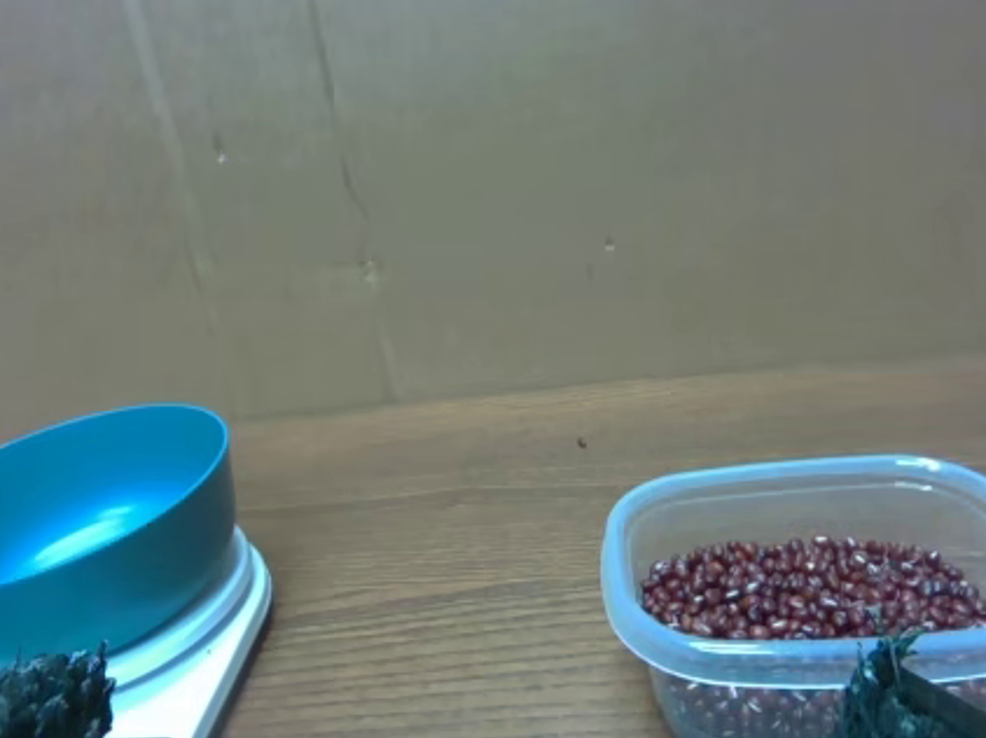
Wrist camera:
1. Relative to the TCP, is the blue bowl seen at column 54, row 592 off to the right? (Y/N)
N
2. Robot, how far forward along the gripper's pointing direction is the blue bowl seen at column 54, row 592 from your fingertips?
Estimated 174 mm.
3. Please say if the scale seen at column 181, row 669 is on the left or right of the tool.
That's left.
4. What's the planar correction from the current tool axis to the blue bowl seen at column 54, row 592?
It's 172 mm left and 119 mm down in the gripper's frame.
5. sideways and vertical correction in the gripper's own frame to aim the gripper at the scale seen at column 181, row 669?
Aligning the claw with the scale seen at column 181, row 669 in the gripper's frame takes 139 mm left and 182 mm down.
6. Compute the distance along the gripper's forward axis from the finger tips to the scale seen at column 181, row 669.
Roughly 198 mm.
